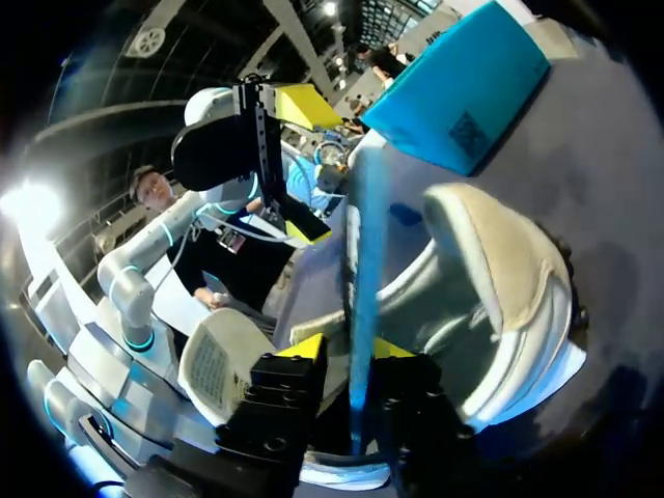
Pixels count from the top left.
Q1. How far is point column 495, row 175 to point column 276, row 195? Report lengths in cm. Tell me briefly.
A1. About 23.5 cm apart.

Q2. Point column 196, row 274: more than 40 cm from the lens or not? Return a boolean.
A2. true

Q3. How far do you reckon point column 363, row 90 is from point column 180, row 162? Report lengths in cm. Tell me briefly.
A3. Around 735.9 cm, point to point.

Q4. At what distance from the camera does point column 276, row 195 appear? Report lengths in cm. Tell me briefly.
A4. Maybe 19.4 cm.

Q5. does point column 488, row 342 exceed 6 cm in distance from the camera
Return a boolean.
A5. true

Q6. Work out how far point column 495, row 175 is from the camera's viewpoint. Report lengths in cm. Tell me briefly.
A6. Roughly 19.2 cm.

Q7. Is point column 180, row 162 located more distant from the camera compared to point column 363, row 90? Return a boolean.
A7. false

Q8. Quick check: how far is point column 196, row 274 from point column 488, row 342? Report lengths in cm. Tell me briefly.
A8. 103.8 cm or so.

